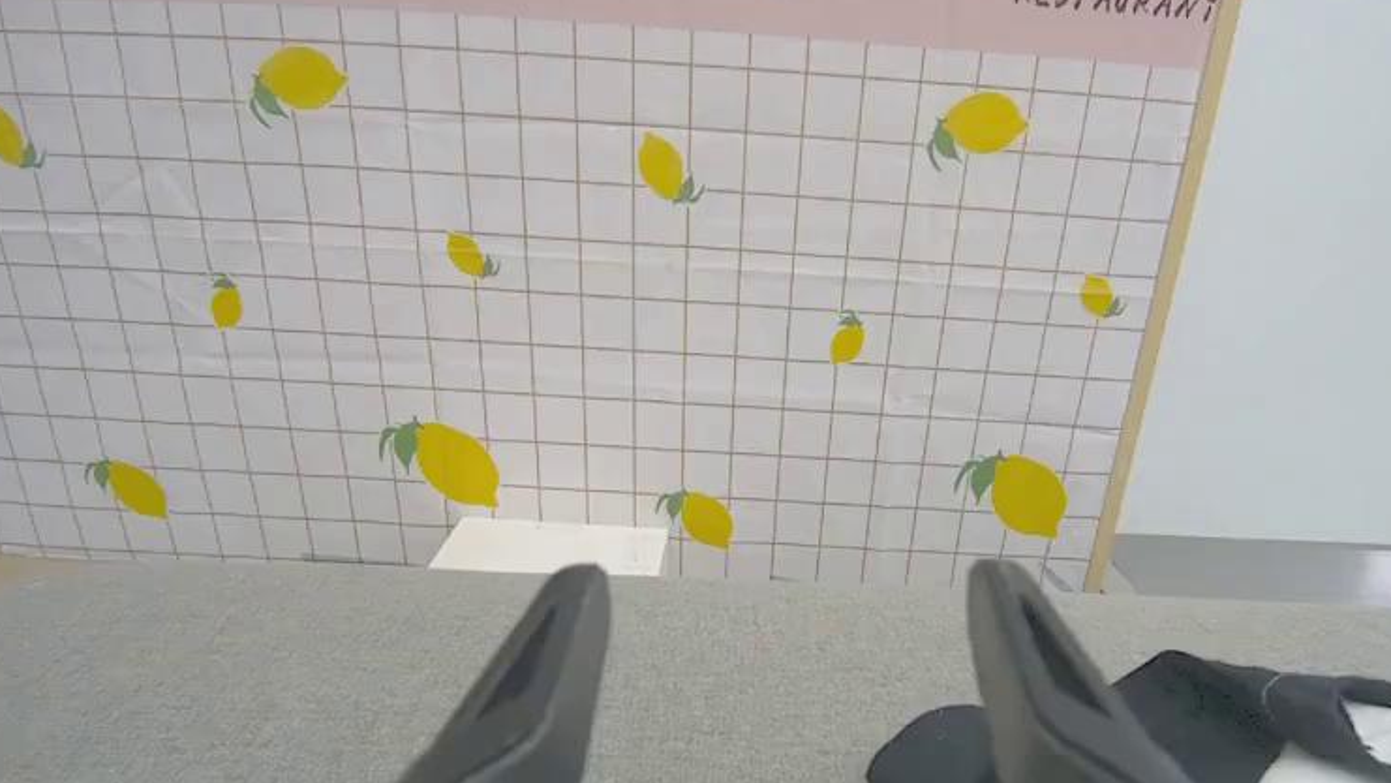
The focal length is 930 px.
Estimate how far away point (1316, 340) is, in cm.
108.3
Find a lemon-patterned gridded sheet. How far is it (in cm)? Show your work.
Position in the image: (357, 271)
Endpoints: (472, 511), (489, 17)
Apparent span = √((489 − 472)² + (511 − 17)²) = 494 px
True span ≈ 46.5 cm
Distance from the camera = focal length × true span ÷ apparent span = 930 × 46.5 ÷ 494 = 87.5 cm
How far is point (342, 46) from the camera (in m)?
0.79
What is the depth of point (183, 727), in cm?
33.6
